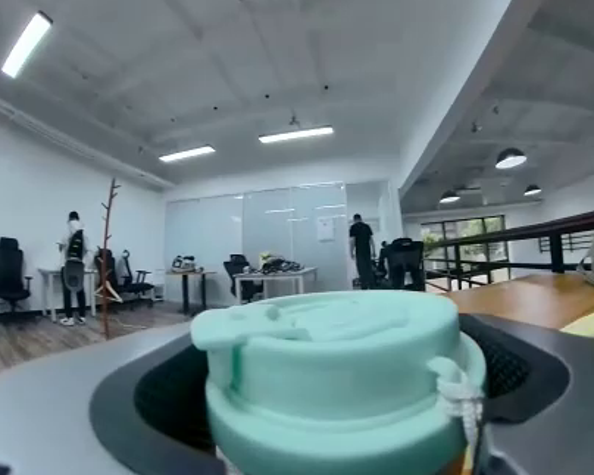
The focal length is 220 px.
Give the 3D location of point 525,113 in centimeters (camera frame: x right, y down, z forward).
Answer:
(459.0, -250.1, 260.3)

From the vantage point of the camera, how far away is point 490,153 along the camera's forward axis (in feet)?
14.335

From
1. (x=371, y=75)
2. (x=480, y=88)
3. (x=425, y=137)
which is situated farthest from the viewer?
(x=371, y=75)

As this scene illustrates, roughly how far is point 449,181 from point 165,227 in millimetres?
7837

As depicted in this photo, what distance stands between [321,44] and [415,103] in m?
1.553

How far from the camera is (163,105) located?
11.821 feet

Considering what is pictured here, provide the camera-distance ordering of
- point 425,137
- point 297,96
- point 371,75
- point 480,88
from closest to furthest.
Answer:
1. point 480,88
2. point 425,137
3. point 371,75
4. point 297,96

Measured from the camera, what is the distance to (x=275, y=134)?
3.356m

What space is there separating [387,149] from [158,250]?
5.693m

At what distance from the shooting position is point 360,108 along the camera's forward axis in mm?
3607

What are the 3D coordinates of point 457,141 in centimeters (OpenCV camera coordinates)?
(368.0, -221.2, 398.0)

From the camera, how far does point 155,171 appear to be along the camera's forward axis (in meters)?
5.021

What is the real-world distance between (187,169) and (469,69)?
19.585ft

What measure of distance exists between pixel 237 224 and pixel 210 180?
4.455ft

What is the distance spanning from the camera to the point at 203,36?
2251 mm

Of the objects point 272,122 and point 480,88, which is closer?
point 480,88

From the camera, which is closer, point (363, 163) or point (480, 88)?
point (480, 88)

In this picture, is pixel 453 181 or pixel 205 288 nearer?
pixel 205 288

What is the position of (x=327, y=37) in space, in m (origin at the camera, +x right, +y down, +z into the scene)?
(0.265, -2.636, 2.260)

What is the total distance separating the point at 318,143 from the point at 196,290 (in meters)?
4.032

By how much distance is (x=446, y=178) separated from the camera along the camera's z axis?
17.961ft

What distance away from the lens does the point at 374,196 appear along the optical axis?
432.3cm

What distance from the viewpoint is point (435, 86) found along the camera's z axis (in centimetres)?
165.2
